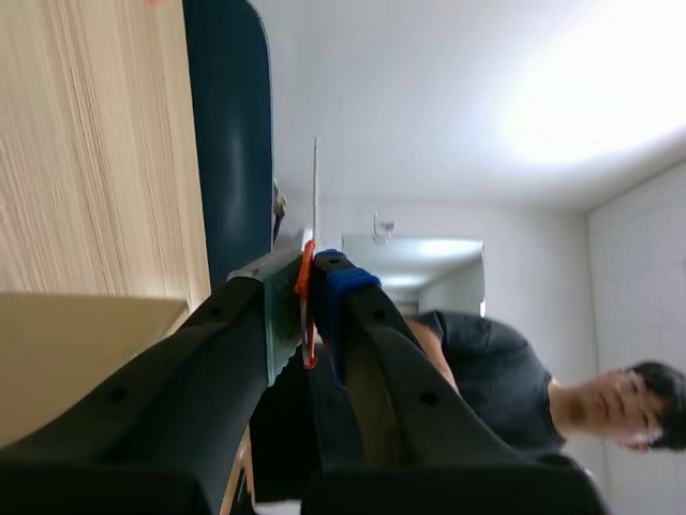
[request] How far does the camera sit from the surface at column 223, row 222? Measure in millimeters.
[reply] 581mm
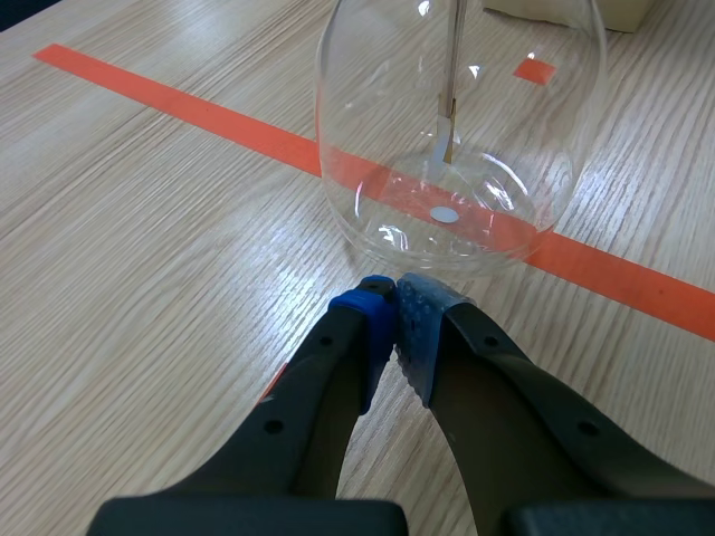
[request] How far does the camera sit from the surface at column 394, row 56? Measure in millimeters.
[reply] 263mm
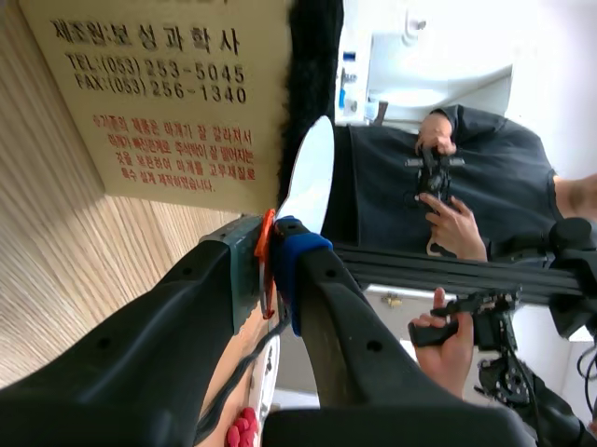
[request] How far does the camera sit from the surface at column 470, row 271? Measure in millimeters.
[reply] 771mm
